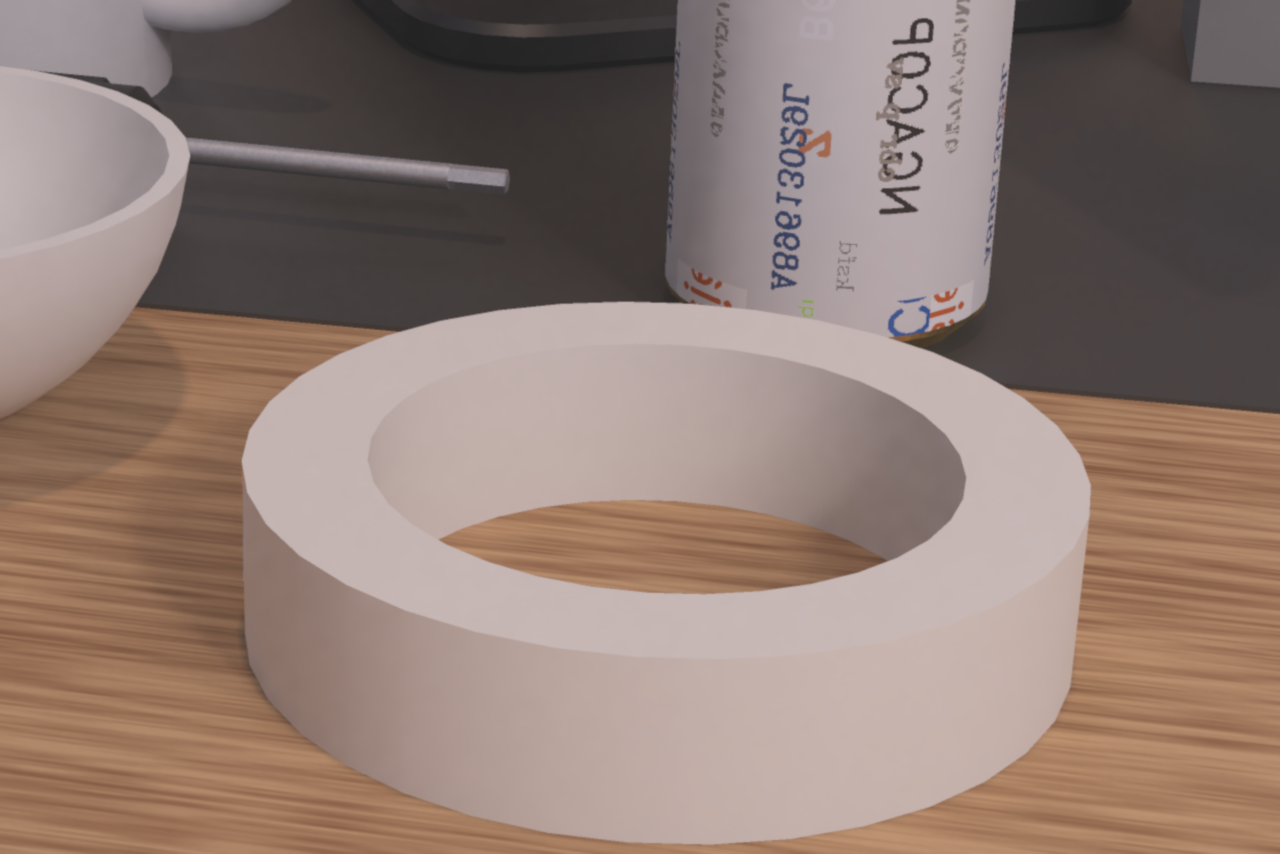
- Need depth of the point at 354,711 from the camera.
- The point at 354,711 sits about 34.9 cm away.
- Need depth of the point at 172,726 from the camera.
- The point at 172,726 sits about 36.0 cm away.
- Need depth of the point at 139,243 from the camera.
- The point at 139,243 sits about 41.9 cm away.
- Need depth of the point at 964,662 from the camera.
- The point at 964,662 sits about 34.5 cm away.
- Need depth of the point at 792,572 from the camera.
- The point at 792,572 sits about 40.4 cm away.
